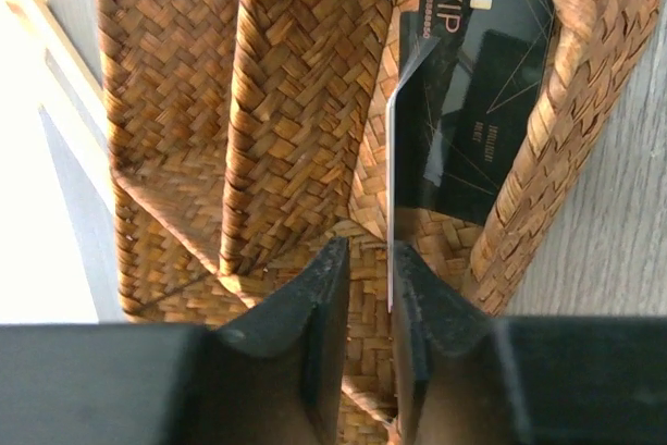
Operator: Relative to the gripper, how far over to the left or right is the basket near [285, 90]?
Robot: My estimate is 3.0 centimetres left.
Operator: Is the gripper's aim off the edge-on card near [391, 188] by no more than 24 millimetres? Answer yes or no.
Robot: no
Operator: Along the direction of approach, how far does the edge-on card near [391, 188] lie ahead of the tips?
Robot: Close to 6.3 centimetres.
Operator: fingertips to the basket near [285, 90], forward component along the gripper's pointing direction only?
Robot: 5.4 centimetres forward.
